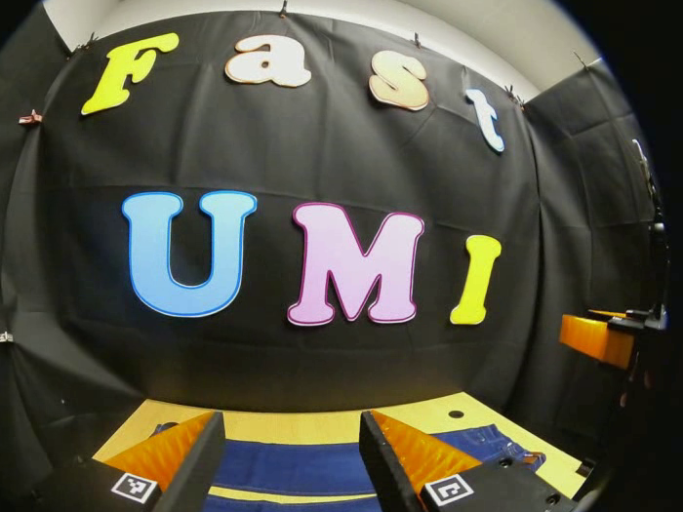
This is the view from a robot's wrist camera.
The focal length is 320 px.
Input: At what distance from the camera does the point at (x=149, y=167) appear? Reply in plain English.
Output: Its depth is about 54.0 centimetres.
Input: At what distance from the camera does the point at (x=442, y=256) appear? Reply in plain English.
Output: Its depth is about 81.0 centimetres.
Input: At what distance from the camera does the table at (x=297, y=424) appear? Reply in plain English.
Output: Its depth is about 67.5 centimetres.
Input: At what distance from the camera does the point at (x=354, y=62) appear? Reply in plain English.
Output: Its depth is about 67.5 centimetres.
